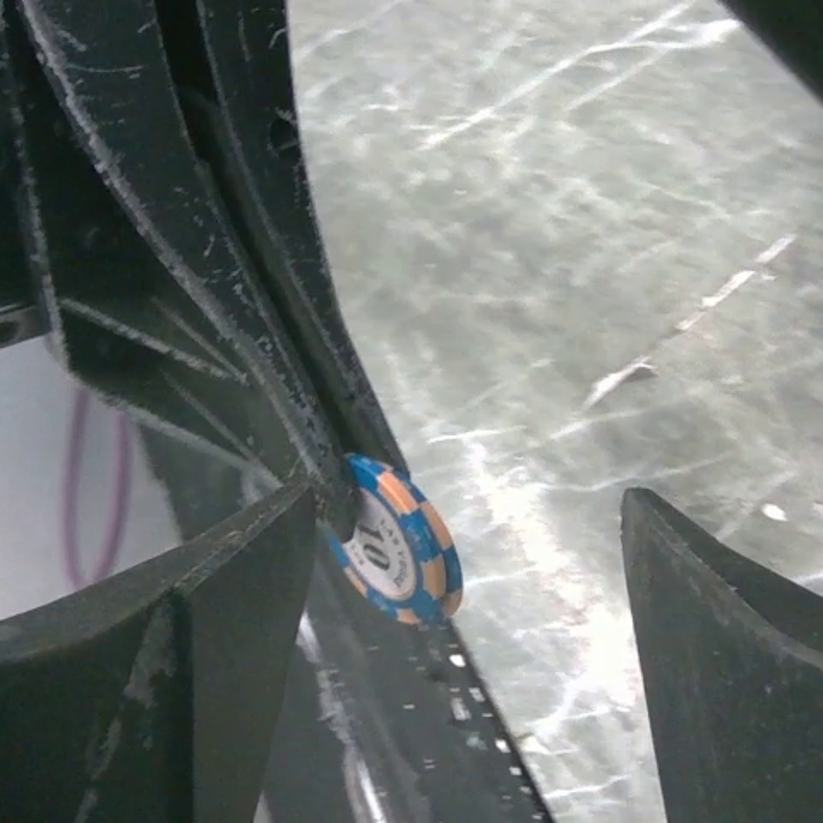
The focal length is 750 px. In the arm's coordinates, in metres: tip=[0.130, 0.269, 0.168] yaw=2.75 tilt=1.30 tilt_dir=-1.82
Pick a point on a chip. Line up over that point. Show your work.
Chip: pixel (396, 558)
Spot straight below the gripper: (680, 603)
Offset right in the picture: about -0.018 m
Offset up in the picture: about -0.009 m (measured parallel to the ground, though from here the point appears above the landing spot)
Picture right, in the arm's axes = (cos(yaw), sin(yaw)) = (cos(2.75), sin(2.75)) = (-0.924, 0.382)
Picture up, in the arm's axes = (-sin(yaw), cos(yaw)) = (-0.382, -0.924)
Move = offset right * picture right + offset up * picture up = -0.018 * (-0.924, 0.382) + (-0.009) * (-0.382, -0.924) = (0.020, 0.001) m
Target = tip + move = (0.130, 0.269) + (0.020, 0.001) = (0.150, 0.270) m
Length of the move = sqrt(0.020^2 + 0.001^2) = 0.02002 m
Lined up to begin with (within 0.02 m)? 0.02002 >= 0.02, so no
